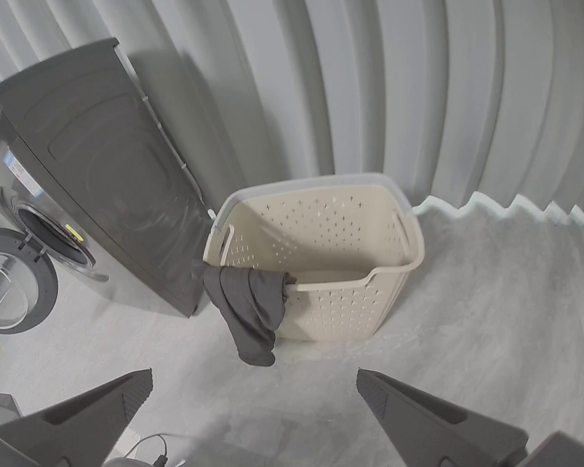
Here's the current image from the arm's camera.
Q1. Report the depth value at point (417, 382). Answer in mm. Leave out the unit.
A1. 454

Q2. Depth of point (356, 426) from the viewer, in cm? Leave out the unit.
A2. 40.6

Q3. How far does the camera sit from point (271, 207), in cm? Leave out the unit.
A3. 55.2

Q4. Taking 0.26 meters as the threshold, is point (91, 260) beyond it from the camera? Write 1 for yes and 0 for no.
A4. 1

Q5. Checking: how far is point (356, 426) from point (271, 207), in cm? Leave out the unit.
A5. 58.4

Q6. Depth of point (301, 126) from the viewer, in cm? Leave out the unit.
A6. 68.8

